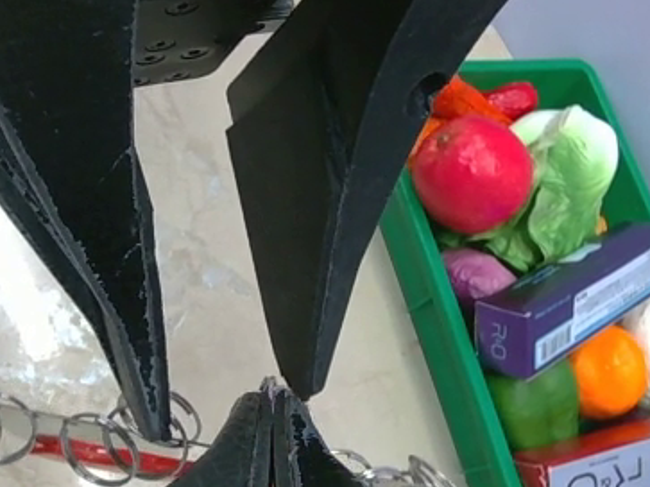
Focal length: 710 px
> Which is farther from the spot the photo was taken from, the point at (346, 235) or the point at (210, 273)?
the point at (210, 273)
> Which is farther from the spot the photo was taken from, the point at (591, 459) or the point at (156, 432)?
the point at (591, 459)
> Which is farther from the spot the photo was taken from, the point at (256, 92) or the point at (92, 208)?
the point at (256, 92)
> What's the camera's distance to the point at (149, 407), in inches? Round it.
approximately 6 inches
